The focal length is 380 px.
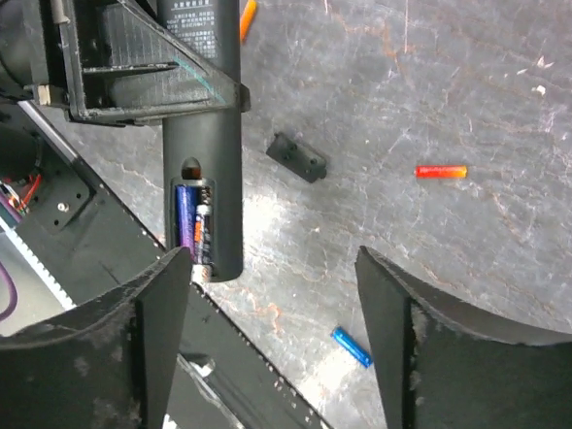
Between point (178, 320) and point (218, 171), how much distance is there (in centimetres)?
9.7

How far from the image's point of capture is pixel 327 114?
0.371 metres

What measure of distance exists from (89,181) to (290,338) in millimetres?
278

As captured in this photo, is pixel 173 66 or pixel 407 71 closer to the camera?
pixel 173 66

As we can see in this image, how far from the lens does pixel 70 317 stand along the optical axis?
0.083 m

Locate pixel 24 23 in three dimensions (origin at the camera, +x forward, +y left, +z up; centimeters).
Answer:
(20.4, 14.5, 10.6)

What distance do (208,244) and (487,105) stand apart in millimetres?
286

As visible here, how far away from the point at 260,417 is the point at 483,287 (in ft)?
0.784

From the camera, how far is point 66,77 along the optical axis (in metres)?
0.192

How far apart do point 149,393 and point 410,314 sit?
0.229ft

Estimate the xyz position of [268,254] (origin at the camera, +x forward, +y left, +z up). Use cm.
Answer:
(37.5, 1.7, -3.9)

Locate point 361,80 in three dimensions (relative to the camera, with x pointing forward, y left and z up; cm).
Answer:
(36.6, -7.3, 13.0)

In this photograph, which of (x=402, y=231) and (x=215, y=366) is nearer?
(x=402, y=231)

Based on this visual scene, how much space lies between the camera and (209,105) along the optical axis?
0.195 meters

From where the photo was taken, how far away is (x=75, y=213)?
0.410m

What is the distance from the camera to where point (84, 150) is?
1.391 ft

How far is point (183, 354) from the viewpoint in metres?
0.383

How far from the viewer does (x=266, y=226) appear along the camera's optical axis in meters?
0.377

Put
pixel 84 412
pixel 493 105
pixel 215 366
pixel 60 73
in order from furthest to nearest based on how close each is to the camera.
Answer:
pixel 215 366 → pixel 493 105 → pixel 60 73 → pixel 84 412

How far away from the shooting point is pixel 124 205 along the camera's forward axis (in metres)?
0.411

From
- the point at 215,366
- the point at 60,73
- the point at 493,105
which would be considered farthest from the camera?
the point at 215,366

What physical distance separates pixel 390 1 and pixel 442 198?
7.77 inches

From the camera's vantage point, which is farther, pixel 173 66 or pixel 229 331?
pixel 229 331
